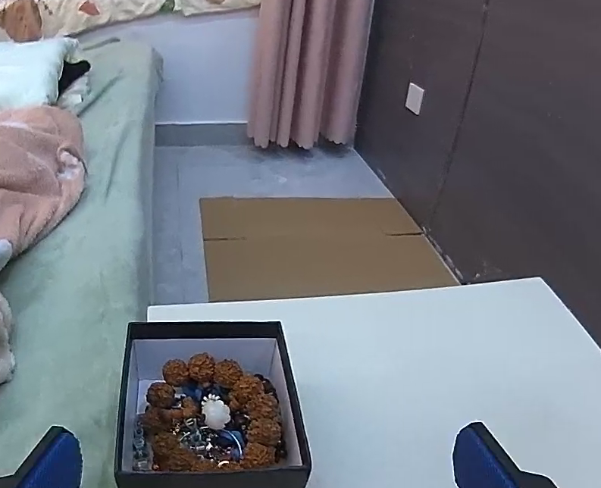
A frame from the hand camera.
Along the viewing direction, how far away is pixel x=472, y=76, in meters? around 1.17 meters
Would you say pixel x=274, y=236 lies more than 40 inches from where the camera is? yes
